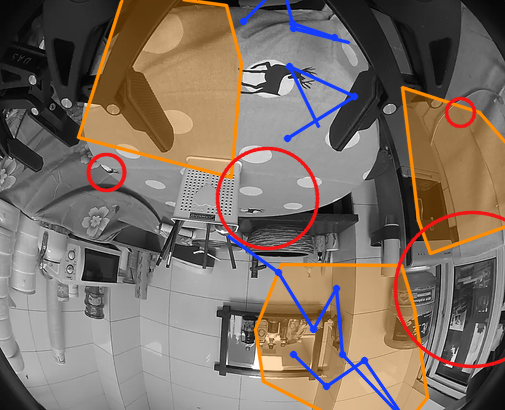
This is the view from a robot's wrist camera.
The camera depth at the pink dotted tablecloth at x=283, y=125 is 31.9cm.
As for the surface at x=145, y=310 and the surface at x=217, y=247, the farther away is the surface at x=145, y=310.
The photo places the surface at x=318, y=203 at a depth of 67.2cm.
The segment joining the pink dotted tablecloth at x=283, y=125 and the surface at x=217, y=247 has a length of 83.1cm.
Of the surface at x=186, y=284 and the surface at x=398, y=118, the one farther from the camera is the surface at x=186, y=284.
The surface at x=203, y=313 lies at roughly 122.4cm from the camera.
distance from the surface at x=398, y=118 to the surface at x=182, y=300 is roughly 187.3cm
